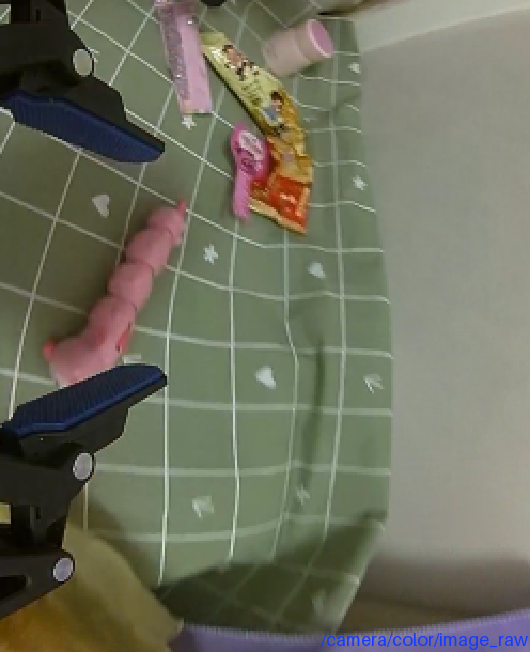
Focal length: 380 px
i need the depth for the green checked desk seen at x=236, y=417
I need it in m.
0.265 m
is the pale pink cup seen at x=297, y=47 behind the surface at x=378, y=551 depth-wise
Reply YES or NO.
YES
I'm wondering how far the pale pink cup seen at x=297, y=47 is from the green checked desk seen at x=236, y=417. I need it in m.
0.363 m
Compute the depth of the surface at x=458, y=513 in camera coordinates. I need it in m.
0.250 m
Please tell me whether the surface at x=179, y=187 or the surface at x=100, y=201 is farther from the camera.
the surface at x=179, y=187
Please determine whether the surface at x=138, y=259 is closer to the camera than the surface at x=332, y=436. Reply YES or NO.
YES
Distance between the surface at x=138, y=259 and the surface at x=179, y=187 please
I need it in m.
0.081 m
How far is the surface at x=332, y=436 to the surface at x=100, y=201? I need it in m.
0.236 m
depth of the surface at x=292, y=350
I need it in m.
0.299 m
